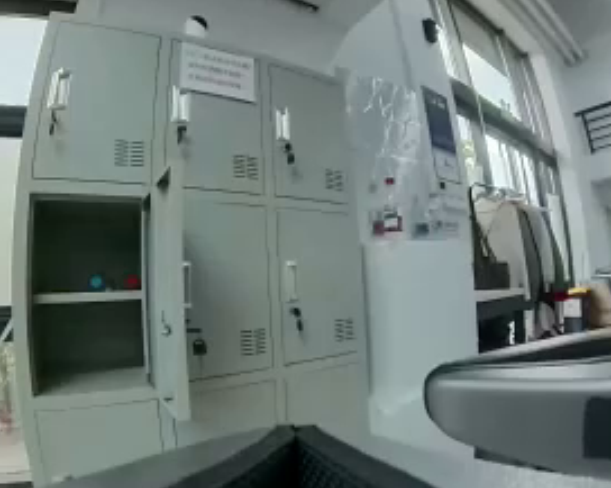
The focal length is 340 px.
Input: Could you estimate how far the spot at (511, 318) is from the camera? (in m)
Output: 1.94
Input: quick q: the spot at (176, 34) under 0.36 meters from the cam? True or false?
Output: false
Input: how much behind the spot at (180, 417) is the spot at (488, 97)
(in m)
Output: 2.98
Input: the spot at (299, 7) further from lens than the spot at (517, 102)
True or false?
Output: false
